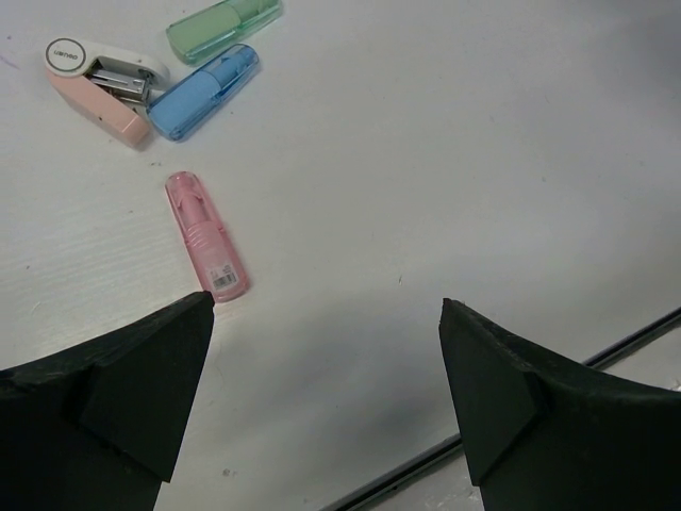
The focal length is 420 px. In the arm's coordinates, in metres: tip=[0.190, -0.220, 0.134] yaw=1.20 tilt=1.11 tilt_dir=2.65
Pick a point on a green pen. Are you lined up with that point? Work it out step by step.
Green pen: pixel (206, 32)
Where the gripper would land if lowered straight down: (285, 324)
Error right in the image ≈ -0.060 m
Error up in the image ≈ 0.188 m
Image right, in the arm's axes = (cos(yaw), sin(yaw)) = (cos(1.20), sin(1.20)) = (0.362, 0.932)
Image up, in the arm's axes = (-sin(yaw), cos(yaw)) = (-0.932, 0.362)
Move = error right × image right + error up × image up = -0.060 × (0.362, 0.932) + 0.188 × (-0.932, 0.362) = (-0.197, 0.012) m
New position = tip + move = (0.190, -0.220) + (-0.197, 0.012) = (-0.007, -0.208) m
Length of the move = √((-0.197)² + 0.012²) = 0.197 m
Lined up (within 0.02 m)? 0.197 ≥ 0.02, so no
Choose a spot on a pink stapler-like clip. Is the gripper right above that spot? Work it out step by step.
Pink stapler-like clip: pixel (93, 75)
Where the gripper would land if lowered straight down: (285, 324)
Error right in the image ≈ -0.122 m
Error up in the image ≈ 0.142 m
Image right, in the arm's axes = (cos(yaw), sin(yaw)) = (cos(1.20), sin(1.20)) = (0.362, 0.932)
Image up, in the arm's axes = (-sin(yaw), cos(yaw)) = (-0.932, 0.362)
Move = error right × image right + error up × image up = -0.122 × (0.362, 0.932) + 0.142 × (-0.932, 0.362) = (-0.177, -0.062) m
New position = tip + move = (0.190, -0.220) + (-0.177, -0.062) = (0.013, -0.282) m
Length of the move = √((-0.177)² + (-0.062)²) = 0.188 m
Lined up (within 0.02 m)? 0.188 ≥ 0.02, so no
